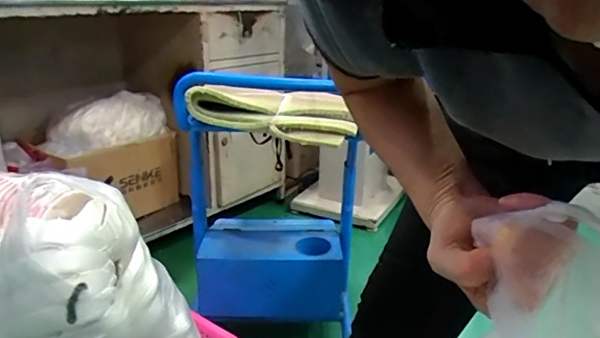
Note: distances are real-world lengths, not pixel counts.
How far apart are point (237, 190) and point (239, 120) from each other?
0.753 meters

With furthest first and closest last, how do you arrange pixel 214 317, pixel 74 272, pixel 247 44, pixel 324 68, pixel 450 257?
1. pixel 324 68
2. pixel 247 44
3. pixel 214 317
4. pixel 74 272
5. pixel 450 257

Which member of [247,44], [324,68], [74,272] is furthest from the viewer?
[324,68]

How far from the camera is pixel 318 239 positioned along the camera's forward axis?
3.550 ft

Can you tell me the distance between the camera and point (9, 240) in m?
0.525

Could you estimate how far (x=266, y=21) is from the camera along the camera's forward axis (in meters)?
1.615

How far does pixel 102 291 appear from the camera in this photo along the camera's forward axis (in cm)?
58.0

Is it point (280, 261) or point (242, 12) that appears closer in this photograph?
point (280, 261)

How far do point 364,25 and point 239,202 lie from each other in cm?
138.8

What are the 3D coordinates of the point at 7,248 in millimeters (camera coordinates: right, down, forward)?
(-334, 90, 527)

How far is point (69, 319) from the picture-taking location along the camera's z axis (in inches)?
21.49

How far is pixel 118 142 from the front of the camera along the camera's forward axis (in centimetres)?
142.9

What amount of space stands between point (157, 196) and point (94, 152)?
0.999ft

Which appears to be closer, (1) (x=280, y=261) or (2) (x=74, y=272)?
(2) (x=74, y=272)

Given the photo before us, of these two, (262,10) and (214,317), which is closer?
(214,317)

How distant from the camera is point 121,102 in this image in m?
1.530

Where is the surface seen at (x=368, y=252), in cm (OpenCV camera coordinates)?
(23.8, 29.3, 161.8)

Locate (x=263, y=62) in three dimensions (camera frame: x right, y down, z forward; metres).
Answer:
(-0.128, -0.368, 1.603)

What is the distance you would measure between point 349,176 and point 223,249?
326 mm

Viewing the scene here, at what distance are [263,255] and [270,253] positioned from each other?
0.053ft

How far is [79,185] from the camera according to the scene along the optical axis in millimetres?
594

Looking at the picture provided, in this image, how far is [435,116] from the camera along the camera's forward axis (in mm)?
424

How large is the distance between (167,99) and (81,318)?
1.317 m
